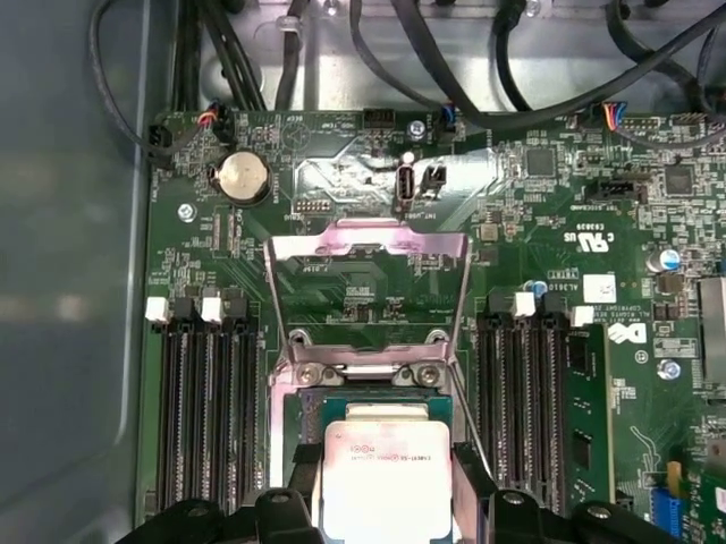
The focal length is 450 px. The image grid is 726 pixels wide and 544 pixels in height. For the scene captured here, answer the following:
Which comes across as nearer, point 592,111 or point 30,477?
point 30,477

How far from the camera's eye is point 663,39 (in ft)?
0.682

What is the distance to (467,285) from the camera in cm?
18.2

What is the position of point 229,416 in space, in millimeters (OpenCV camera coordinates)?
(-51, 55, 175)

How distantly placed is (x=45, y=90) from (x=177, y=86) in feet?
0.272

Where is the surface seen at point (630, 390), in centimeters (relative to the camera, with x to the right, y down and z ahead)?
(10.8, 4.5, 17.8)

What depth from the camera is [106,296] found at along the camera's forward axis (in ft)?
0.523

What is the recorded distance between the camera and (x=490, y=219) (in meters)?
0.185

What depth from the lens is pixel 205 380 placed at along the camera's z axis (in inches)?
6.93

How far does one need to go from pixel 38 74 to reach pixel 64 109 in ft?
0.040

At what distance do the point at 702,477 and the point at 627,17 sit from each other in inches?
7.84

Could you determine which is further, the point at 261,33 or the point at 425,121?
the point at 261,33

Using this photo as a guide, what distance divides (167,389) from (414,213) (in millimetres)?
120

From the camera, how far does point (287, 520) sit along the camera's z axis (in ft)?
0.312

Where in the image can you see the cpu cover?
(365, 240)

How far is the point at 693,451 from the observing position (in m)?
0.176

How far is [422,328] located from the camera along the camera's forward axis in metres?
0.180

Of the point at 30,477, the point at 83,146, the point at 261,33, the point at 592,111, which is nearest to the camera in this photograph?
the point at 30,477
